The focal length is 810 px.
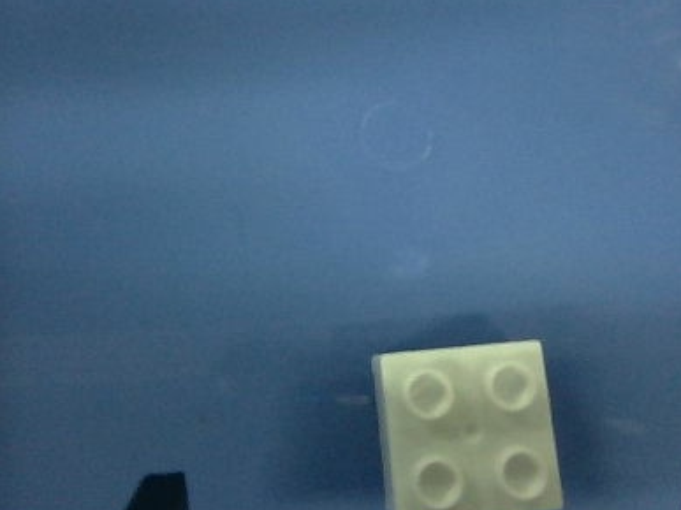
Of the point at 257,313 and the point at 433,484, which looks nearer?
the point at 433,484

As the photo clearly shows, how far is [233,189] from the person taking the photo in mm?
185

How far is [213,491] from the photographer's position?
177 mm

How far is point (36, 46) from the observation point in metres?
0.19

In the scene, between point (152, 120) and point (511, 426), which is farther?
point (152, 120)

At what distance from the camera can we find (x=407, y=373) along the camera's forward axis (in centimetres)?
16.2

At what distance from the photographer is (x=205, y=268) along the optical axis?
18.3cm

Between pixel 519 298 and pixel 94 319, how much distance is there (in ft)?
0.31

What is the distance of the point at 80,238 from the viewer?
0.18 meters

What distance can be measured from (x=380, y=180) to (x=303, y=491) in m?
0.07

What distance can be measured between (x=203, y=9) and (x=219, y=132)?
3.1 cm

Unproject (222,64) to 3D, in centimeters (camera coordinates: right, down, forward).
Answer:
(-2.8, -4.5, 18.9)

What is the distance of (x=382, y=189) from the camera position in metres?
0.19

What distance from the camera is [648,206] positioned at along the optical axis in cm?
19.0

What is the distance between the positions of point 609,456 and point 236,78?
12.0 centimetres

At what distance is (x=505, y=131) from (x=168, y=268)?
0.08m

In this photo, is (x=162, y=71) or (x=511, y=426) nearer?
(x=511, y=426)

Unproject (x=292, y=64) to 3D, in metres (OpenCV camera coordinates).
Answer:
(-0.011, -0.045, 0.190)

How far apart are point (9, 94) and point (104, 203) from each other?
0.03 meters

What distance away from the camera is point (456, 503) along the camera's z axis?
16.0 centimetres

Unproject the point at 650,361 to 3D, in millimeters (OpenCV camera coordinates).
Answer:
(70, 24, 185)
